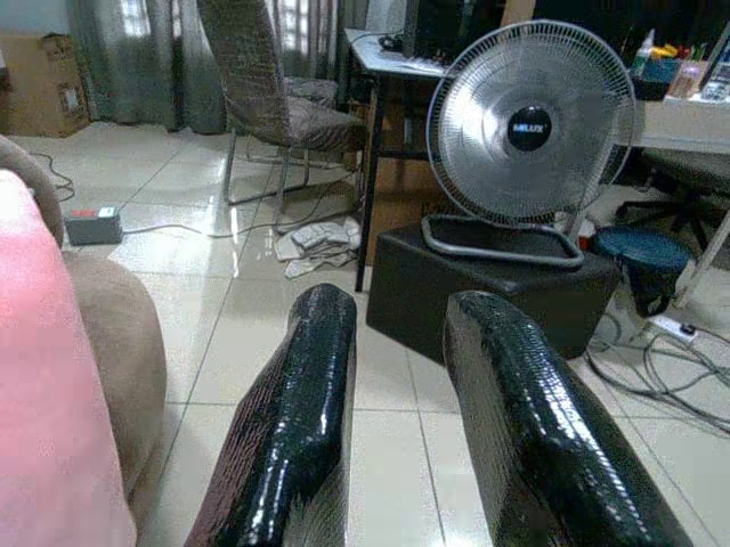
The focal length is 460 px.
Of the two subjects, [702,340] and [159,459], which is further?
[702,340]

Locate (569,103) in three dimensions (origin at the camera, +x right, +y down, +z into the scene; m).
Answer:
(0.439, -0.354, 0.992)

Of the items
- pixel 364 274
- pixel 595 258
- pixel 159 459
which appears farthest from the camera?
pixel 364 274

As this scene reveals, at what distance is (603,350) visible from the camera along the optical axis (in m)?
1.299

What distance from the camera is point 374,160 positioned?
4.141 ft

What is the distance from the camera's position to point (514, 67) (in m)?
1.001

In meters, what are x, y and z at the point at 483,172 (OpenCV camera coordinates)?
(0.269, -0.217, 1.055)

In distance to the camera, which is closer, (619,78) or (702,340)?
(619,78)

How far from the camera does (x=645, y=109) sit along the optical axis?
1.189m

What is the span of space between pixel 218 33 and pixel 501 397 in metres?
1.691

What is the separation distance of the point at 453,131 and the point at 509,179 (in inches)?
6.55

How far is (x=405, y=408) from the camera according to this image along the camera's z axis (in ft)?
3.527

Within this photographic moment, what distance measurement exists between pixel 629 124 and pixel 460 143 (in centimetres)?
35.6

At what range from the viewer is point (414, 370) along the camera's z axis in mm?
1179

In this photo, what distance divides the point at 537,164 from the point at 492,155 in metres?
0.101

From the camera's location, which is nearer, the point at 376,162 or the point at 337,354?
the point at 337,354

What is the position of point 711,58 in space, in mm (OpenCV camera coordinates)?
(904, -547, 1215)

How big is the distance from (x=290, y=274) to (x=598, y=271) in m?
0.889

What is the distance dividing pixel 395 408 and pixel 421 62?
90.7cm

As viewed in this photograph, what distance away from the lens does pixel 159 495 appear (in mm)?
856

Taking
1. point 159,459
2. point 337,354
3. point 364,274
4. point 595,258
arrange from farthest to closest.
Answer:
point 364,274 → point 595,258 → point 159,459 → point 337,354

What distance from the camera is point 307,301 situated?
8.9cm

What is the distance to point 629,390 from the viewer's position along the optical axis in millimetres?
1178
